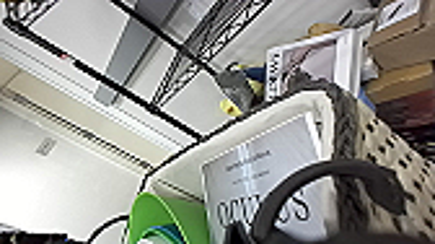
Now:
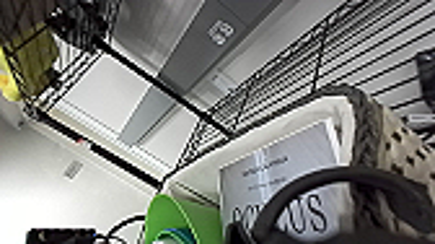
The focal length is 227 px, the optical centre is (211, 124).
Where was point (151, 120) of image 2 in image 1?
[129, 67]
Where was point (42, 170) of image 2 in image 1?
[12, 148]
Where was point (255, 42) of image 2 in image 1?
out of view
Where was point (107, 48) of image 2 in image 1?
out of view
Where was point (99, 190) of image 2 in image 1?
[76, 167]
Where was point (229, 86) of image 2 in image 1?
[203, 13]
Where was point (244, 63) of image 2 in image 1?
out of view
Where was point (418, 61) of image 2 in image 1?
out of view
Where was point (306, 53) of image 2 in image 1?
out of view
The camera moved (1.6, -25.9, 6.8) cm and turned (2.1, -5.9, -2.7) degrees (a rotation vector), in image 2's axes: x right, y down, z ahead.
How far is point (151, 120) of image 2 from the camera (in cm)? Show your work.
In image 1: (129, 67)
Lens distortion: small
Without the rotation = (129, 67) rotated by (-2.1, 5.9, 2.7) degrees = (158, 74)
Parallax in y = 74 - 120 = -46 px
Pixels from centre = 74 - 124 = -50 px
Depth = (focal length * move down - pixels from centre * move ahead) / parallax = (227 * (-25.9) - (-50) * 6.8) / (-46) = (-5879.3 - (-340)) / (-46) = -5539.3 / (-46) = 120.4 cm
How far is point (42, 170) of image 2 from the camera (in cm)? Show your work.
In image 1: (12, 148)
Lens distortion: small
Without the rotation = (12, 148) rotated by (-2.1, 5.9, 2.7) degrees = (48, 146)
Parallax in y = 146 - 170 = -24 px
Pixels from centre = 146 - 124 = 22 px
Depth = (focal length * move down - pixels from centre * move ahead) / parallax = (227 * (-25.9) - 22 * 6.8) / (-24) = (-5879.3 - 149.6) / (-24) = -6028.9 / (-24) = 251.2 cm
